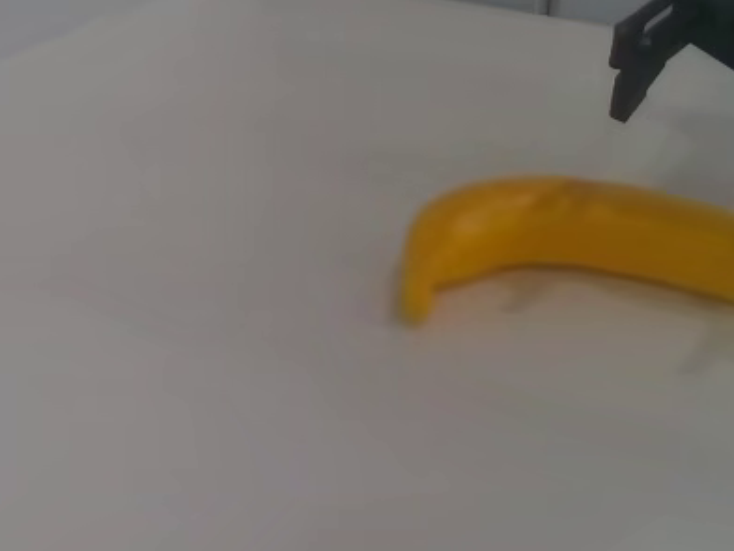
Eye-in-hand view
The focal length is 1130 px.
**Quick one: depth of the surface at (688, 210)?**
It's 468 millimetres away.

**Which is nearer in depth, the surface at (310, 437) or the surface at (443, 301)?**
The surface at (310, 437) is nearer the lens.

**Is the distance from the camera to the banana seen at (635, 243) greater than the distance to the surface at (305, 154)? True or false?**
False.

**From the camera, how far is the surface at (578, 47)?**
It's roughly 773 millimetres from the lens.

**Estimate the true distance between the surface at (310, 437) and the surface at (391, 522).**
They're about 46 millimetres apart.

